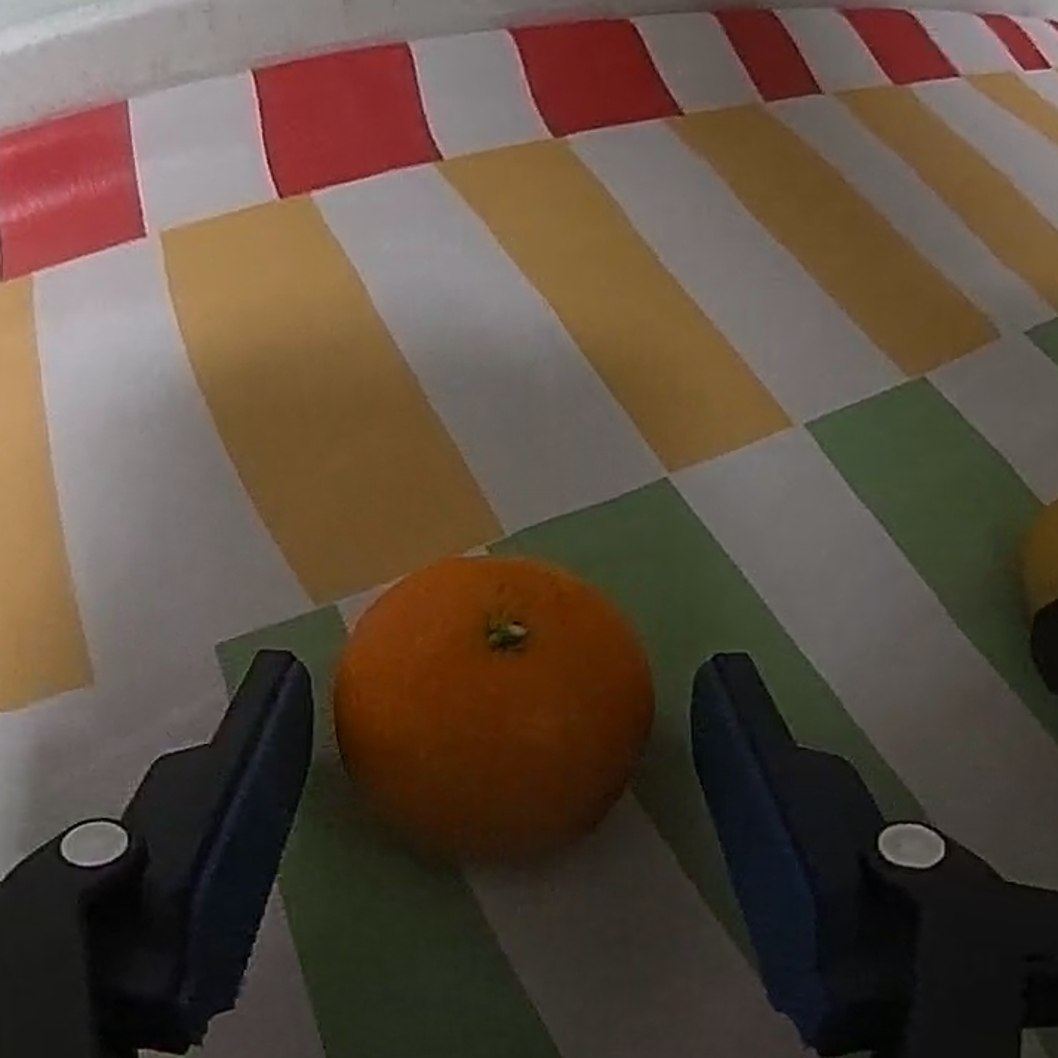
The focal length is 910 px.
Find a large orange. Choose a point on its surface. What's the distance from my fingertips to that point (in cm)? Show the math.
Where the fingertips would meet: at (499, 678), depth ≈ 13.1 cm
Large orange: at (492, 704), depth ≈ 10.2 cm
Ahead = object depth - fingertip depth = 10.2 - 13.1 = -2.9 cm
Right of the fingertips ≈ -0.1 cm
Down from the fingertips ≈ -0.4 cm
Straight-line distance = √(ahead² + right² + down²) = √((-2.9)² + (-0.1)² + (-0.4)²) = 2.9 cm
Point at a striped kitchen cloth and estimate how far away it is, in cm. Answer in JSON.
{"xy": [365, 323], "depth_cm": 18.5}
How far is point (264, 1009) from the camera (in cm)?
10.1
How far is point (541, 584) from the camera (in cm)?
11.3
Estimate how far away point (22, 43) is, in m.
0.18
